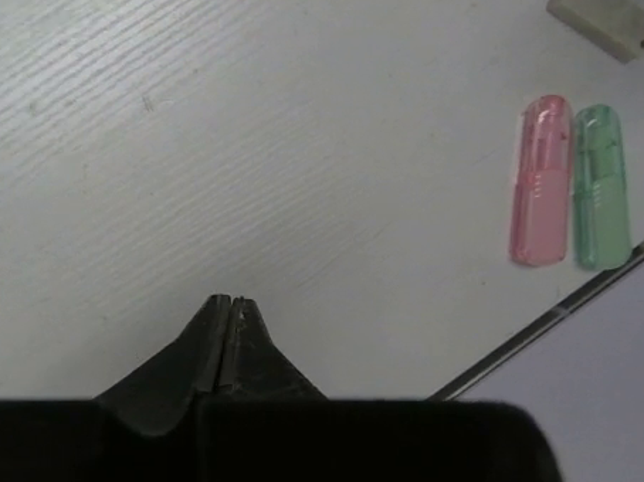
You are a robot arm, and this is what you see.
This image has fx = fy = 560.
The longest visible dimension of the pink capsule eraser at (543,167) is 0.084 m.
